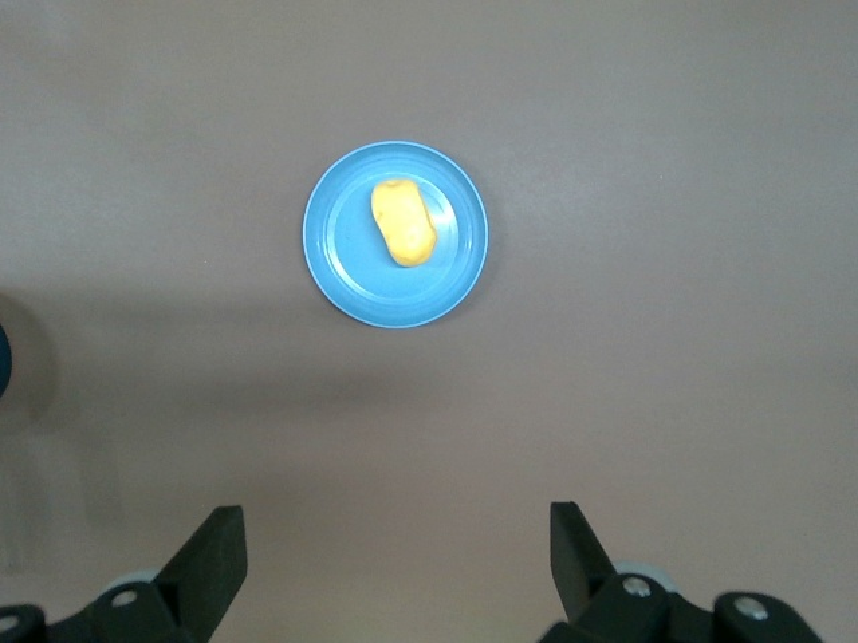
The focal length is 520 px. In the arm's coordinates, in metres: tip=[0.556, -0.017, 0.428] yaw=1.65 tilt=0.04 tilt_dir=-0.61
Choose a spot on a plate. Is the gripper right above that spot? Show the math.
Plate: pixel (382, 294)
Going straight down, the gripper lands at: (428, 323)
Gap right in the picture ≈ -0.052 m
Gap up in the picture ≈ 0.031 m
Picture right, in the arm's axes = (cos(yaw), sin(yaw)) = (cos(1.65), sin(1.65)) = (-0.079, 0.997)
Picture up, in the arm's axes = (-sin(yaw), cos(yaw)) = (-0.997, -0.079)
Move = gap right · picture right + gap up · picture up = -0.052 · (-0.079, 0.997) + 0.031 · (-0.997, -0.079) = (-0.027, -0.054) m
Goal = tip + move = (0.556, -0.017) + (-0.027, -0.054) = (0.529, -0.071) m
Length of the move = √((-0.027)² + (-0.054)²) = 0.060 m
Lined up (within 0.02 m)? 0.060 ≥ 0.02, so no
